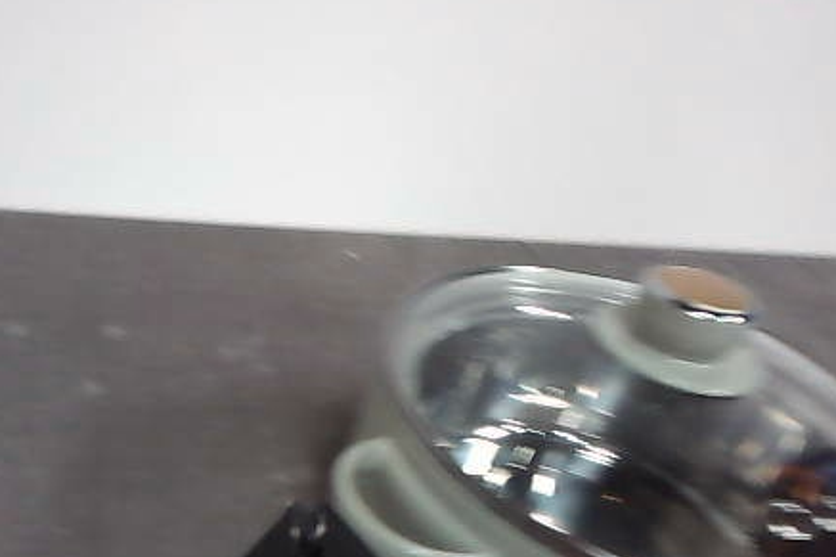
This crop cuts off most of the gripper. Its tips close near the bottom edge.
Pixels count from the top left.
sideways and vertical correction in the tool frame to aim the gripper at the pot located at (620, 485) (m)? 0.170m to the right and 0.160m down
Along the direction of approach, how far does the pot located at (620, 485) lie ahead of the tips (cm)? ~30.6cm
